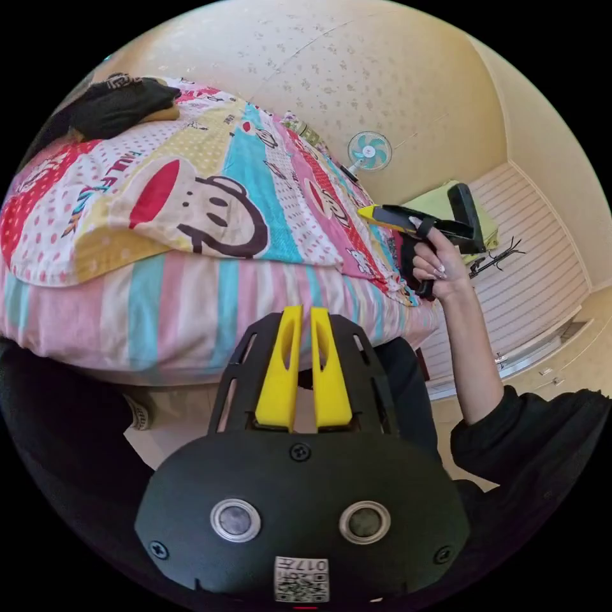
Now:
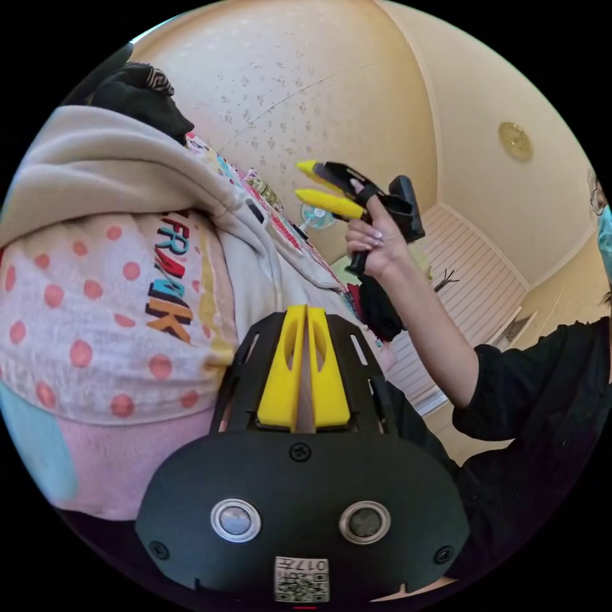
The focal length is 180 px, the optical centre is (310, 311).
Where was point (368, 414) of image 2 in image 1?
on the gripper
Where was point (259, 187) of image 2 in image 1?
[297, 128]
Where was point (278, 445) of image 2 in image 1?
on the gripper
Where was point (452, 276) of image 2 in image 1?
[519, 247]
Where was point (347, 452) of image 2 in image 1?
on the gripper
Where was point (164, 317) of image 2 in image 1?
moved
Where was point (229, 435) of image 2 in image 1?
on the gripper
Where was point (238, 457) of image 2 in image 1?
on the gripper
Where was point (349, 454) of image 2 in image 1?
on the gripper
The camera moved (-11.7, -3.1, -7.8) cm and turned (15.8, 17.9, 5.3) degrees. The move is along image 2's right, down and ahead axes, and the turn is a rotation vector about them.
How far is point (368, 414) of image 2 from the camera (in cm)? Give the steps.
In image 1: it moves with the camera, so can't triangulate
Depth by eye ≈ 6.2 cm
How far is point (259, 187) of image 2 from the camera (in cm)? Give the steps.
In image 1: (297, 128)
Lens distortion: too large to triangulate
Depth by eye ≈ 117.6 cm
